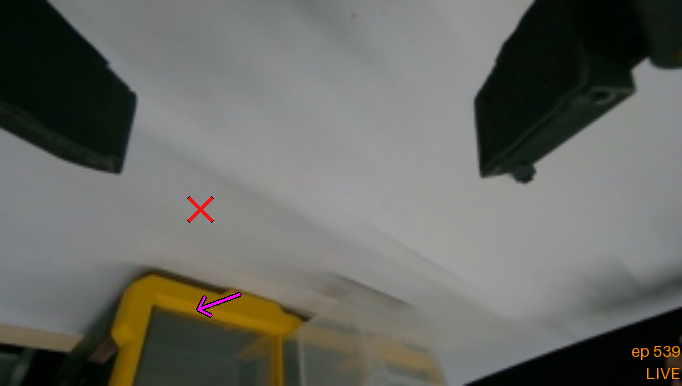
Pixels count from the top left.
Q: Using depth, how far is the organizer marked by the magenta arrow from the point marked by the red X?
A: 9.5cm
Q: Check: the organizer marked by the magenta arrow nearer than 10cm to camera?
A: no
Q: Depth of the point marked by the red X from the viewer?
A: 22.8cm
